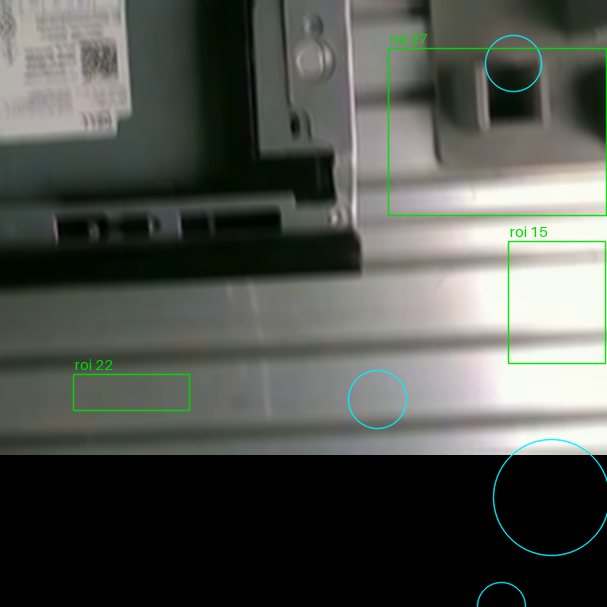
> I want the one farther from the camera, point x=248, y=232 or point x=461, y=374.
Point x=461, y=374
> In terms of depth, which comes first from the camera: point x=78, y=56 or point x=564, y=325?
Point x=78, y=56
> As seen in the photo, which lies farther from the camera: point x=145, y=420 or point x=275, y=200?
Point x=145, y=420
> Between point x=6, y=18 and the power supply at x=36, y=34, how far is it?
Approx. 1.0 cm
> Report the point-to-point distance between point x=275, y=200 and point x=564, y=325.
Approx. 22.8 cm
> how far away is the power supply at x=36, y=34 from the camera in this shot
Approx. 21.2 cm
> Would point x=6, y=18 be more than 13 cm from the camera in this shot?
Yes
